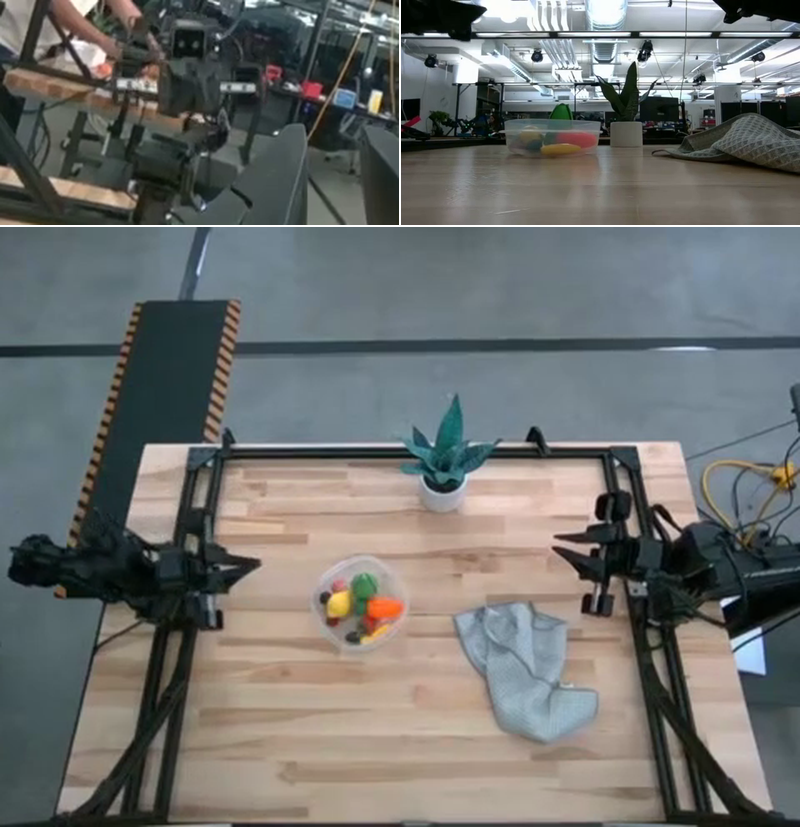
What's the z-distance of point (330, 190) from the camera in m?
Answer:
Looks like 4.04 metres.
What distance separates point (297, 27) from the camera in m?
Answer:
Depth: 4.57 metres.
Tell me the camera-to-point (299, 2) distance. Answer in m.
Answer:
It's about 4.56 metres away.
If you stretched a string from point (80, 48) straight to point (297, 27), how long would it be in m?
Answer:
Just about 2.91 metres.
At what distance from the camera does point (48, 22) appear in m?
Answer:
It's about 2.04 metres away.
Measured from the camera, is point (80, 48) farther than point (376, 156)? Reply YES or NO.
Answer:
YES
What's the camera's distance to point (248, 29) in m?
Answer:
It's 4.61 metres away.
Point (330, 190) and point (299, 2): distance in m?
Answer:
Just about 1.82 metres.
